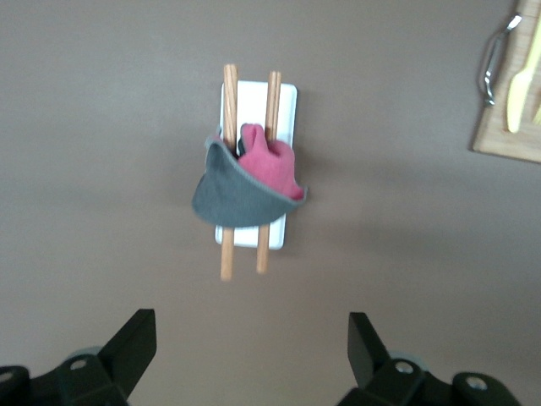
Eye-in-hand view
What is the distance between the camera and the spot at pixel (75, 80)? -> 47.4 centimetres
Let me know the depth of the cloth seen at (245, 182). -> 33.2 centimetres
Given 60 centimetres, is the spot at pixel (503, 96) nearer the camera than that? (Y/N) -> Y
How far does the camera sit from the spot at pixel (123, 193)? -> 50.9 centimetres
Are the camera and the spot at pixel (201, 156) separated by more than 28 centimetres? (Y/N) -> Y
